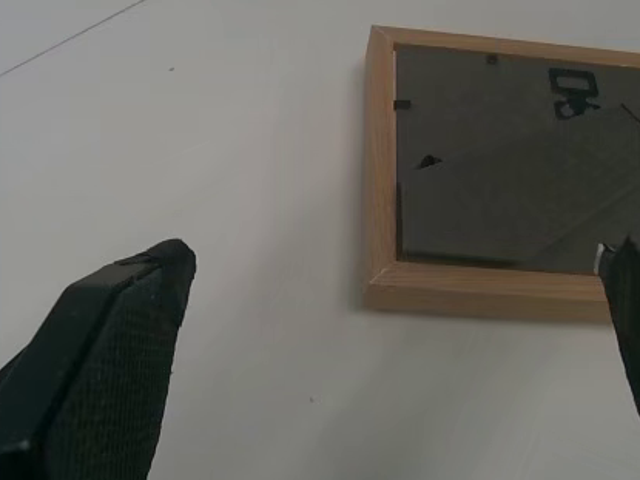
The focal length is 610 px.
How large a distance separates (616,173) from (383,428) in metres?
0.117

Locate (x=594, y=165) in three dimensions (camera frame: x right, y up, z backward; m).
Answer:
(0.096, 0.026, -0.206)

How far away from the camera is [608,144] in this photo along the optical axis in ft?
0.695

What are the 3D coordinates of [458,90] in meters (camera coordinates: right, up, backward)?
(0.052, 0.056, -0.224)

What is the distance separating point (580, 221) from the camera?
194mm

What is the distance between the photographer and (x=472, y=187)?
199 mm

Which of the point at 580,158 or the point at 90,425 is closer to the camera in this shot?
the point at 90,425

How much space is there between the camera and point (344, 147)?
0.811 ft

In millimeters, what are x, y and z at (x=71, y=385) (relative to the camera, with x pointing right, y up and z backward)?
(-25, -15, -63)

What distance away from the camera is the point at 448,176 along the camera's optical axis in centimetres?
20.2

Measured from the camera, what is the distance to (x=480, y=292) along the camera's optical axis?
18.6cm

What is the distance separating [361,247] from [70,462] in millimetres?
167

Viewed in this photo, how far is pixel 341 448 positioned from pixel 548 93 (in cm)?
14.8

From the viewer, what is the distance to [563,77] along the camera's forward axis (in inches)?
9.03

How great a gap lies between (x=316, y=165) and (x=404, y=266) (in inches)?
2.80

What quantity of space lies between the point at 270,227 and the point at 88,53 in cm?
12.7

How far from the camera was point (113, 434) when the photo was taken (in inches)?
2.84

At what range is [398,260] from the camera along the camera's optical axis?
191 millimetres

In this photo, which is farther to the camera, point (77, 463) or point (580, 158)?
point (580, 158)

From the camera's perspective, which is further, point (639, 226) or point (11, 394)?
point (639, 226)

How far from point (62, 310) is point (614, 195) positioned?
7.19 inches
